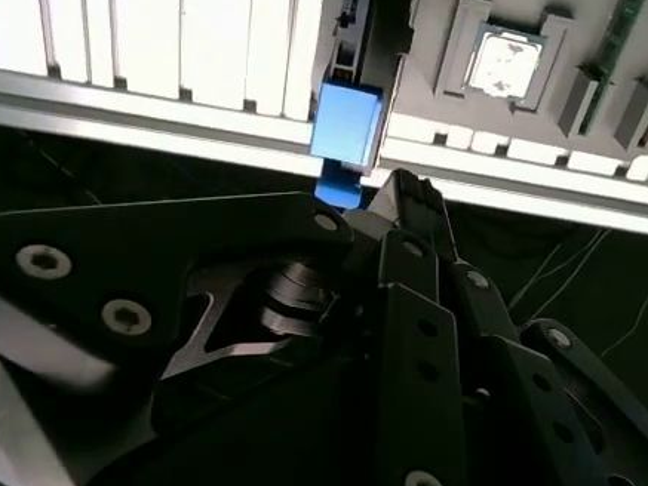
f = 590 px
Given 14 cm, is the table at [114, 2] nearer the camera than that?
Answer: No.
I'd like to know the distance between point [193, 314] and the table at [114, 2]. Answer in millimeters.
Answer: 299 mm.
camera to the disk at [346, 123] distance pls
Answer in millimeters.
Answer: 198 mm.
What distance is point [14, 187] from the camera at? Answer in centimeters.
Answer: 138.3 cm.
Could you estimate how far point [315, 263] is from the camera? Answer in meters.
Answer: 0.111 m.
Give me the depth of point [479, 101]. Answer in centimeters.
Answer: 33.9 cm.
